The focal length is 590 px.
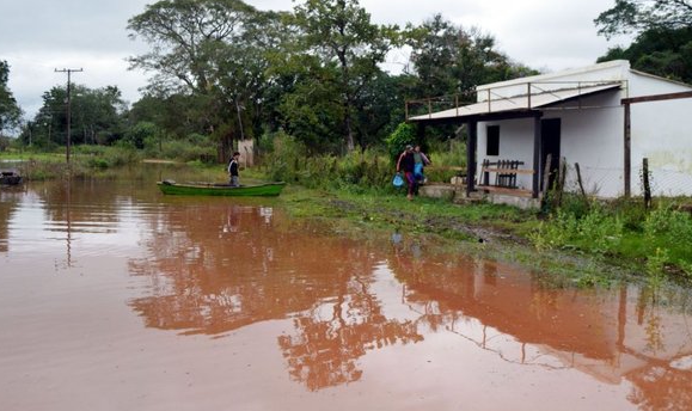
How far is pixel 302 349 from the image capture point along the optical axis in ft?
20.5

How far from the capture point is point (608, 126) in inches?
630

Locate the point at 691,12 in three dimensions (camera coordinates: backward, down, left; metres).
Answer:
(-33.44, -10.88, -19.47)

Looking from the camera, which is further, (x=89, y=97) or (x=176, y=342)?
(x=89, y=97)

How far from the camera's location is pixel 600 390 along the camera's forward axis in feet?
17.4

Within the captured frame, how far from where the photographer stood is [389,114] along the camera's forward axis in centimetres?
3593

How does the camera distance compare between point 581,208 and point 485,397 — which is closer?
point 485,397

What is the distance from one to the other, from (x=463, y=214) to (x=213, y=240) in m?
6.83

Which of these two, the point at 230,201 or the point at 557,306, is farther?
the point at 230,201

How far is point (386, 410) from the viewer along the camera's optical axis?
4804 millimetres

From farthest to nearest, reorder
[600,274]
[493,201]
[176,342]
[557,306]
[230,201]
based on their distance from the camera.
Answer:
[230,201], [493,201], [600,274], [557,306], [176,342]

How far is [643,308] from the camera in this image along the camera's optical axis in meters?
7.77

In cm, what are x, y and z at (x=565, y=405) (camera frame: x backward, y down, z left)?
(-495, 167, -183)

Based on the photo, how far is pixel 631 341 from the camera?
6603 millimetres

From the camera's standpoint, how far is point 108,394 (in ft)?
16.5

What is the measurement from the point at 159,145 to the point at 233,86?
2120 centimetres

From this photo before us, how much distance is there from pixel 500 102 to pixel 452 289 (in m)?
12.7

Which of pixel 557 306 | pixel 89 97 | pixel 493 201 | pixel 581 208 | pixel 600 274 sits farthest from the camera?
pixel 89 97

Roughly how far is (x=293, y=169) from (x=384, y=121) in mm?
8543

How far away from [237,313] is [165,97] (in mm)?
42024

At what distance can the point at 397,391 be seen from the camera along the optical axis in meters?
5.18

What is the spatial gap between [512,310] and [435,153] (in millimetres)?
17579

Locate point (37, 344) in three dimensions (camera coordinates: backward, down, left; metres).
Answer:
(-6.20, 1.46, 3.23)
